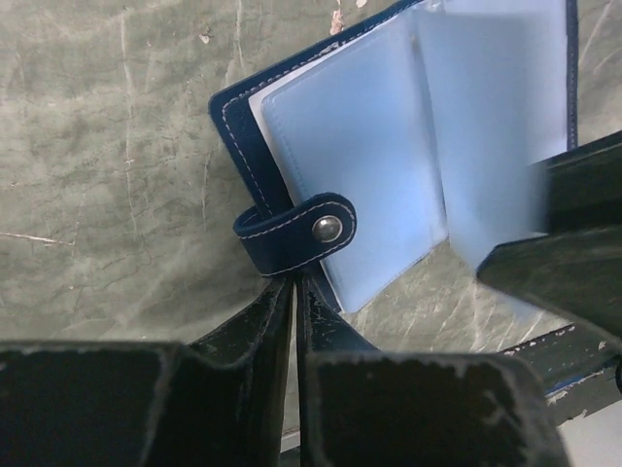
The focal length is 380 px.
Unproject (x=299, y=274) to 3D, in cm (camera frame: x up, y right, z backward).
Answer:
(-1.3, -0.4, -13.1)

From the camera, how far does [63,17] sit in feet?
0.324

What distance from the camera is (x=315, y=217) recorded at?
0.115 meters

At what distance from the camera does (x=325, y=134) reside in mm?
123

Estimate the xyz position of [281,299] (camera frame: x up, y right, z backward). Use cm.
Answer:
(-1.9, -0.9, -11.3)

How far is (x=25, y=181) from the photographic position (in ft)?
0.359

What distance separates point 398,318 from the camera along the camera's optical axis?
7.73 inches

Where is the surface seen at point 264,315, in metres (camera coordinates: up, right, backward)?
(-0.020, -0.012, -0.098)

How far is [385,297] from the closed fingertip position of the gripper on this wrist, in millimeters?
52

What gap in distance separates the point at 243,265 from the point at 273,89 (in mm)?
68

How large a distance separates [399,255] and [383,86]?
0.067m

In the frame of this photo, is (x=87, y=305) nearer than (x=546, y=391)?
Yes

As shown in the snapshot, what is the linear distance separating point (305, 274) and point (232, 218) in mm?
34

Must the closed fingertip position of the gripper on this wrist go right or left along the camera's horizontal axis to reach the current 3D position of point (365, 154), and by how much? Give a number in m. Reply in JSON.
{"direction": "right", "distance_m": 0.018}

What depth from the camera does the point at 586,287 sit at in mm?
93

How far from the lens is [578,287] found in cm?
9.4

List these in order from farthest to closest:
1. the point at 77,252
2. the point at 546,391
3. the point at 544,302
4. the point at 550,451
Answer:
the point at 546,391 > the point at 77,252 > the point at 544,302 > the point at 550,451

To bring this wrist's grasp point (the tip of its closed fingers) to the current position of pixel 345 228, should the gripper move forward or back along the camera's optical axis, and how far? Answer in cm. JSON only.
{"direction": "back", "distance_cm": 3.1}

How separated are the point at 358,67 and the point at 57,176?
9.8 centimetres

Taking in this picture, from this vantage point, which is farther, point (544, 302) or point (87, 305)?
point (87, 305)

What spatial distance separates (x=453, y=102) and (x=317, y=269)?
0.075 metres

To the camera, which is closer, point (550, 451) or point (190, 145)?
point (550, 451)

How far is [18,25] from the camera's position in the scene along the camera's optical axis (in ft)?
0.315

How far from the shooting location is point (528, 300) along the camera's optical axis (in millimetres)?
103

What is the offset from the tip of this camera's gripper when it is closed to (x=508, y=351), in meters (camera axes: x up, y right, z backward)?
(-0.058, 0.132, -0.103)

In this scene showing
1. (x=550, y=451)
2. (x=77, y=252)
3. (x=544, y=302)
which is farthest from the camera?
(x=77, y=252)

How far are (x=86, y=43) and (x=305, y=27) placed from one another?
6.5 centimetres
